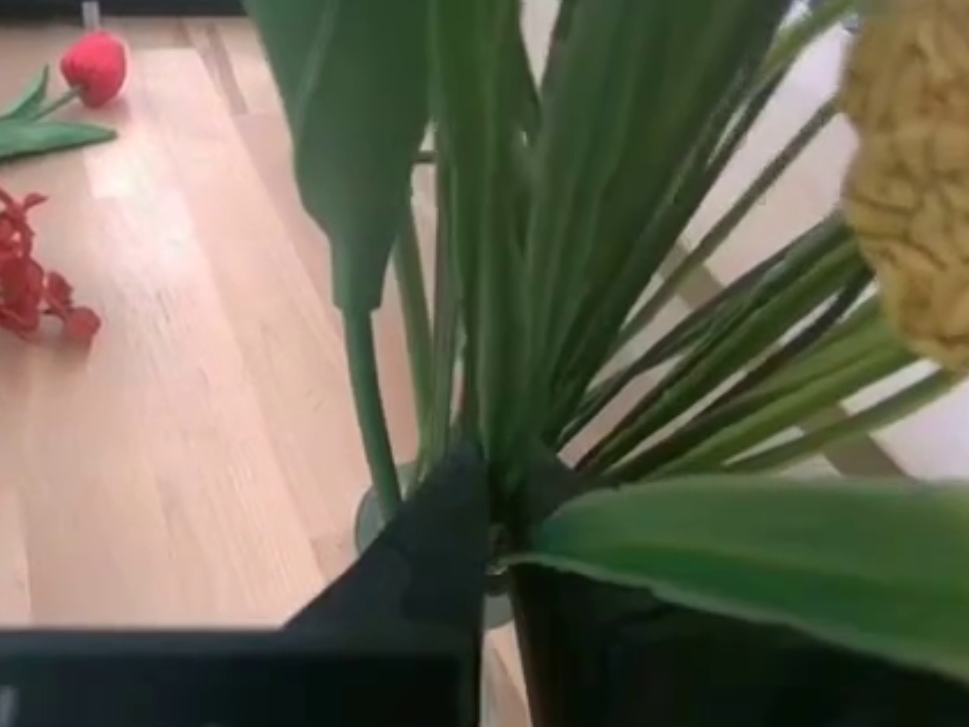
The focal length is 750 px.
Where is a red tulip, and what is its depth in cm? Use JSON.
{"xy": [93, 68], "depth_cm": 46.1}
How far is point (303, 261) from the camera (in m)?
0.40
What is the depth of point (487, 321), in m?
0.11
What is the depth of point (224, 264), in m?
0.39
